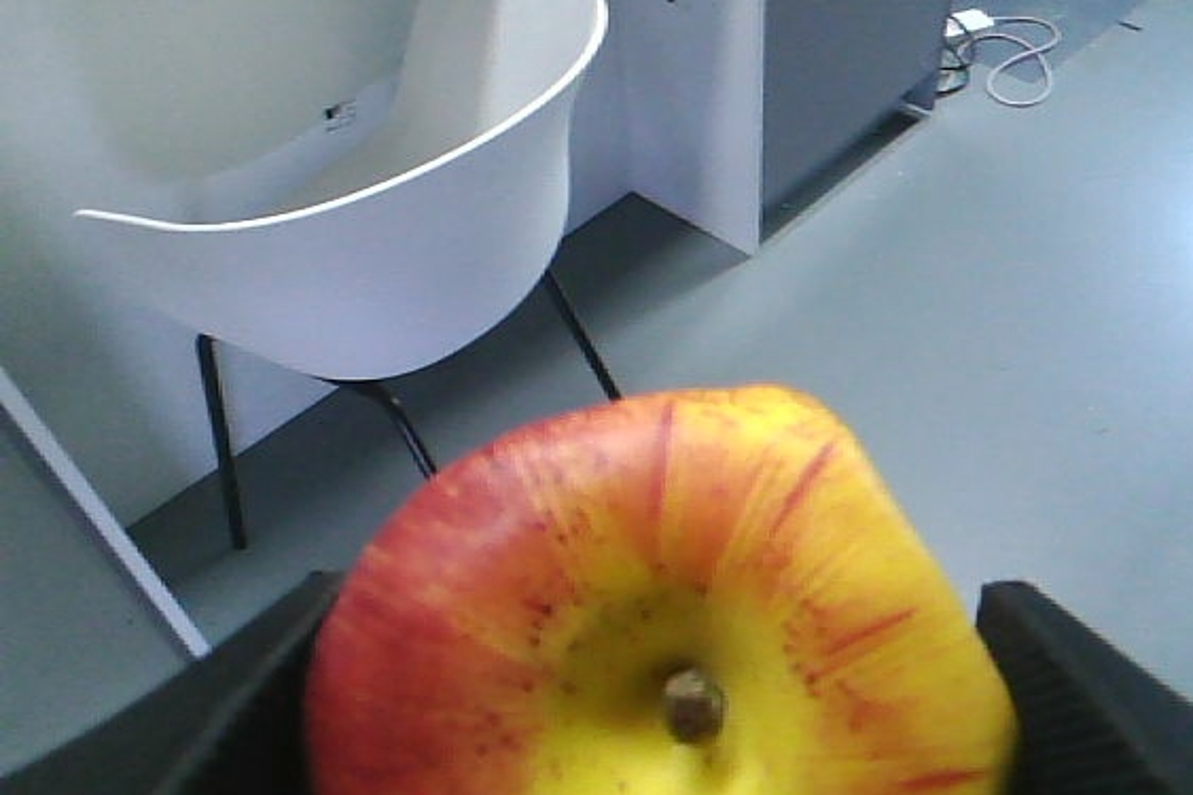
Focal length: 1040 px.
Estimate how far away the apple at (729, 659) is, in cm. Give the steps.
True size ≈ 6.4 cm
Edge pixels: (316, 659), (988, 659)
Size in pixels = 988 − 316 = 672 px
Distance from the camera = focal length × true size ÷ size in pixels = 1040 × 6.4 ÷ 672 = 9.9 cm
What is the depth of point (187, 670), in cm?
10.0
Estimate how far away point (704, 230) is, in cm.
200.2
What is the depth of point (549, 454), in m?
0.106
